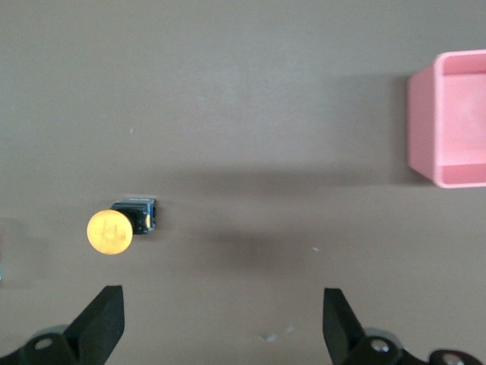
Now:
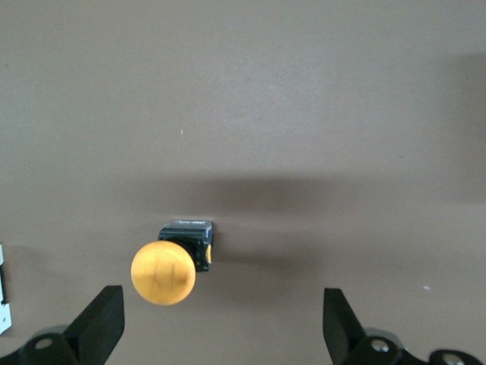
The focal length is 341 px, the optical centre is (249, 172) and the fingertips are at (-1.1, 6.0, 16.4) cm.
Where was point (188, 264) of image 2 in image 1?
[127, 225]
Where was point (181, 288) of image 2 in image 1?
[121, 242]
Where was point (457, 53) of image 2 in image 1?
[336, 74]
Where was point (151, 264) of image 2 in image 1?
[100, 225]
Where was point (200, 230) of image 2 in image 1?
[143, 204]
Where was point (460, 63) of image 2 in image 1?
[338, 82]
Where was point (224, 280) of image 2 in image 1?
[164, 242]
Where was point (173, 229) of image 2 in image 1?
[122, 204]
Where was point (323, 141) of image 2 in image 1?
[238, 139]
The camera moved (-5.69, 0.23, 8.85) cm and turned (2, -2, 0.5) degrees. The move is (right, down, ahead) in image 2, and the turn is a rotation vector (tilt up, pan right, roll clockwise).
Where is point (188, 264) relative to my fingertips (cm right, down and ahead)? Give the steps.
Same point in image 1: (127, 225)
Lens distortion: small
With the camera's turn undone = (127, 225) rotated by (-2, 2, -0.5) degrees = (140, 238)
Parallax in x = 140 - 188 = -48 px
Pixels from centre = 140 - 249 = -109 px
Depth = (focal length * move right - pixels from centre * move ahead) / parallax = (341 * (-5.69) - (-109) * 8.85) / (-48) = (-1940.29 - (-964.65)) / (-48) = -975.64 / (-48) = 20.3 cm
Right of the camera = (x - centre x) * depth / focal length = (188 - 249) * 20.3 / 341 = -3.6 cm
Down from the camera = (y - centre y) * depth / focal length = (264 - 172) * 20.3 / 341 = 5.5 cm
From the fingertips = (right, down, depth) - fingertips = (-3.6, 5.5, 20.3) - (-1.1, 6.0, 16.4) = (-2.5, -0.5, 3.9) cm
Would closing now pinch that exact spot? no
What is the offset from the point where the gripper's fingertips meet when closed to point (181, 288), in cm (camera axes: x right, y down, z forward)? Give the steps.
Same point in image 1: (121, 242)
Lens distortion: small
With the camera's turn undone = (121, 242) rotated by (-2, 2, -0.5) degrees = (134, 255)
Parallax in x = 134 - 181 = -47 px
Pixels from centre = 134 - 249 = -115 px
Depth = (focal length * move right - pixels from centre * move ahead) / parallax = (341 * (-5.69) - (-115) * 8.85) / (-47) = (-1940.29 - (-1017.75)) / (-47) = -922.54 / (-47) = 19.6 cm
Right of the camera = (x - centre x) * depth / focal length = (181 - 249) * 19.6 / 341 = -3.9 cm
Down from the camera = (y - centre y) * depth / focal length = (288 - 172) * 19.6 / 341 = 6.7 cm
From the fingertips = (right, down, depth) - fingertips = (-3.9, 6.7, 19.6) - (-1.1, 6.0, 16.4) = (-2.8, 0.7, 3.2) cm
Would closing now pinch that exact spot? no
